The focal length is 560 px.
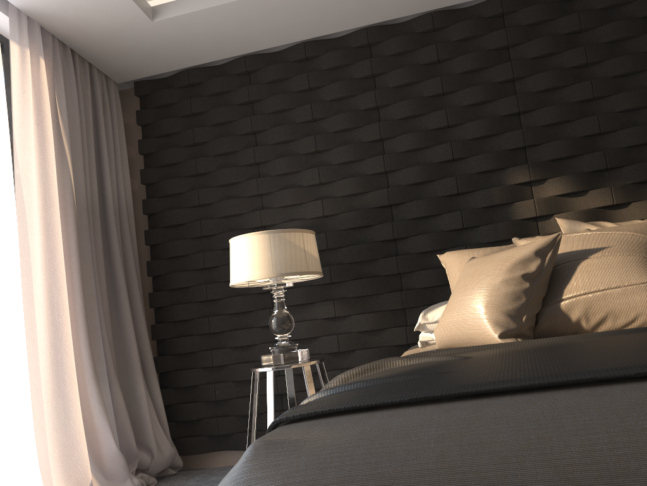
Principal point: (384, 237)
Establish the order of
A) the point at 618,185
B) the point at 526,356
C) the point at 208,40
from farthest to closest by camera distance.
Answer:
the point at 208,40 > the point at 618,185 > the point at 526,356

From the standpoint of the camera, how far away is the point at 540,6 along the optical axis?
313cm

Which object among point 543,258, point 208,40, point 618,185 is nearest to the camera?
point 543,258

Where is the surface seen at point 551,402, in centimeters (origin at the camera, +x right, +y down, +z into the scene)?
(31, 31, 105)

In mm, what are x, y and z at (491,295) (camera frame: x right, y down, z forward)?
(378, 203, 1958)

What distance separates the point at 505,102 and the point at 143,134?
2.33m

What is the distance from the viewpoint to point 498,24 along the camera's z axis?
10.6 ft

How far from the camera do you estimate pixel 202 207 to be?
351 cm

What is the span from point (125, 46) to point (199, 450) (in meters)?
2.41

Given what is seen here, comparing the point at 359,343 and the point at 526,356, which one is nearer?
the point at 526,356

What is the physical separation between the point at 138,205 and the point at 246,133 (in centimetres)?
89

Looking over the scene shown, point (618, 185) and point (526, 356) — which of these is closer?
point (526, 356)

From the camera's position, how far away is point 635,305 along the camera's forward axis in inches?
74.0

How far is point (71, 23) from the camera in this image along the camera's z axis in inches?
116

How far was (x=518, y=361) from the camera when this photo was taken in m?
1.35

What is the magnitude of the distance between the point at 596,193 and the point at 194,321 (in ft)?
8.07

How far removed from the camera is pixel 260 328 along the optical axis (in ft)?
10.9

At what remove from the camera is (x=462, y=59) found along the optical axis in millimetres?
3210

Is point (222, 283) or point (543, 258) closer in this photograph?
point (543, 258)

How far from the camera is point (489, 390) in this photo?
1.13m

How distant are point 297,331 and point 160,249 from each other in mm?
1060

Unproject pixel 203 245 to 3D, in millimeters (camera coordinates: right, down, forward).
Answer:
(-1132, 48, 3478)

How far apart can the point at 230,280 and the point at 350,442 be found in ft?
5.87
